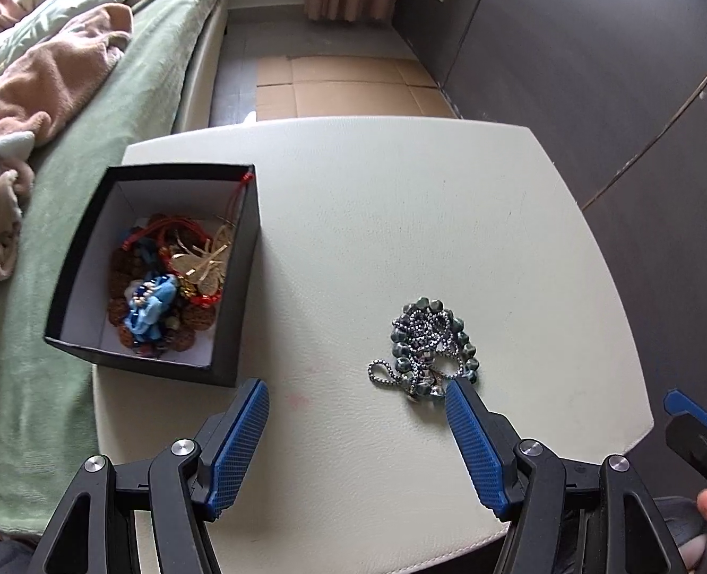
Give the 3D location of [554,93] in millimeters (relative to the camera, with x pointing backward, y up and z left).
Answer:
(-576, 472, -482)

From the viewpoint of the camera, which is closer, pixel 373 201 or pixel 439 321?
pixel 439 321

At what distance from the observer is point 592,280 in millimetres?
242

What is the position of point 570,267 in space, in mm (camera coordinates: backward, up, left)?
(-245, 19, -194)

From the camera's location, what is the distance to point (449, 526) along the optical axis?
6.02 inches

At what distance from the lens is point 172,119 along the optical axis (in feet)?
1.250

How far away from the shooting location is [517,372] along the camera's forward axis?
0.202m

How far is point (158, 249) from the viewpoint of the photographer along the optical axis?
0.171m

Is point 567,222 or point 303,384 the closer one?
point 303,384

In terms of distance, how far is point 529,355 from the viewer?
208mm

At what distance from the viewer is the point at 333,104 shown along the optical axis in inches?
36.80

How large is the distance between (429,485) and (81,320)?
22.8 centimetres

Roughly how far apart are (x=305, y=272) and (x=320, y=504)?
0.471 ft

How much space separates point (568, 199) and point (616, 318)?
0.431 feet

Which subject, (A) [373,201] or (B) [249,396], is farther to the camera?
(A) [373,201]

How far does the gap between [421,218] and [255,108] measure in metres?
0.901

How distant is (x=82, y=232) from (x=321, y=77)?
44.15 inches

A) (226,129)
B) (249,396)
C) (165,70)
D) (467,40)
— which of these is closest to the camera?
(249,396)

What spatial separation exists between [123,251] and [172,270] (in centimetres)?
5.0

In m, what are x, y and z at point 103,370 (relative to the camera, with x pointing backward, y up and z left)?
(-0.159, -0.052, 0.160)

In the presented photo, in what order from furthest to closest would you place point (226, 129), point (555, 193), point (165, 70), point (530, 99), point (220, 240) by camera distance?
1. point (530, 99)
2. point (165, 70)
3. point (555, 193)
4. point (226, 129)
5. point (220, 240)

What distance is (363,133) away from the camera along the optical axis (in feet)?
0.887

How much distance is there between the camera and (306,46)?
1.089m
